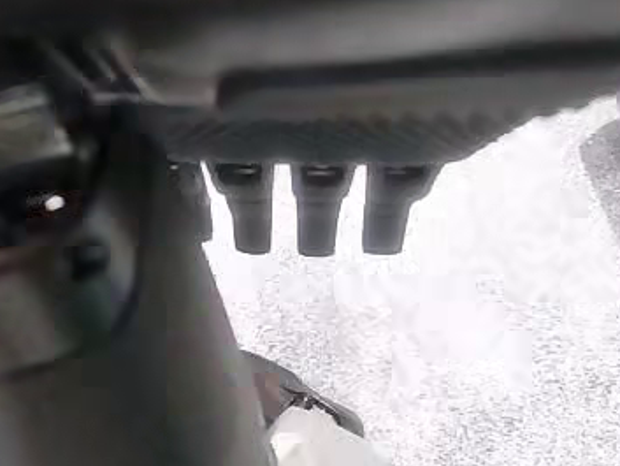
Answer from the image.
**Would you say point <241, 201> lies more than 300 millimetres from where the camera is?**
No

**Estimate how far from the lens point <389, 371> is. Report lengths in millimeters. A rough figure will do. Spell it out.**
Six hundred eighteen millimetres

**quick check: point <30, 150> or point <605, 452> closer to cam?**
Point <30, 150>

**How long would a straight line from point <608, 313> to point <30, 150> be, in millimeters? A rough figure will do. Spell it out.**
Seven hundred two millimetres

